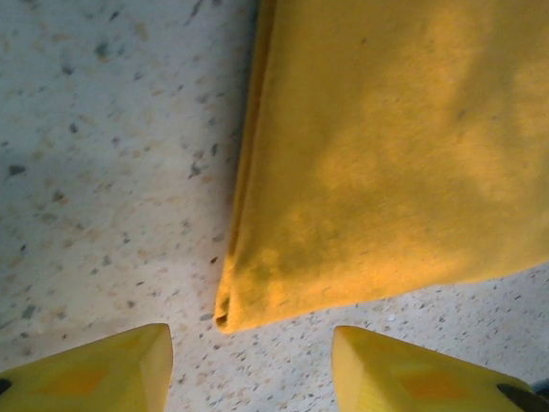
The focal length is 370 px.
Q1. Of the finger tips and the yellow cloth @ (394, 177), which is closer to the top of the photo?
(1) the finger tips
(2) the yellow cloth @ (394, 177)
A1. 2

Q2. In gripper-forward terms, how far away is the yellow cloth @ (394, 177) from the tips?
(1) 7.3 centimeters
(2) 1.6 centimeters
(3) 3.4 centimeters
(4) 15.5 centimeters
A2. 3

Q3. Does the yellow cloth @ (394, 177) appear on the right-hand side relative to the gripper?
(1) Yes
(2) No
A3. 1

